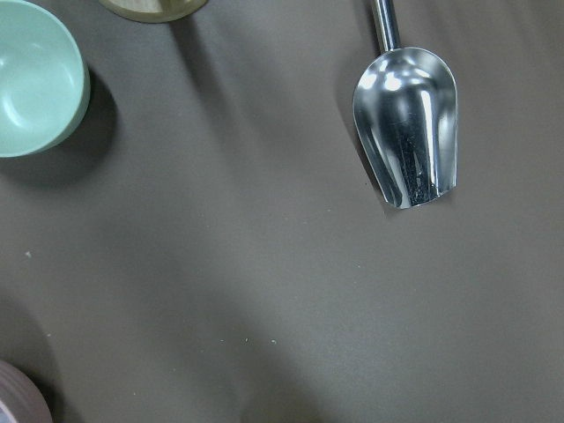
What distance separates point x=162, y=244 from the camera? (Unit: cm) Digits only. 40.1
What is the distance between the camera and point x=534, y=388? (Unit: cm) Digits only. 41.3
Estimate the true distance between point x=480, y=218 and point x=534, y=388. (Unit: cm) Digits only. 18.2
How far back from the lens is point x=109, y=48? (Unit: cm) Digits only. 39.8
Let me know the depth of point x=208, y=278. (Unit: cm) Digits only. 40.3
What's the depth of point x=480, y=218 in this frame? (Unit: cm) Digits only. 40.8
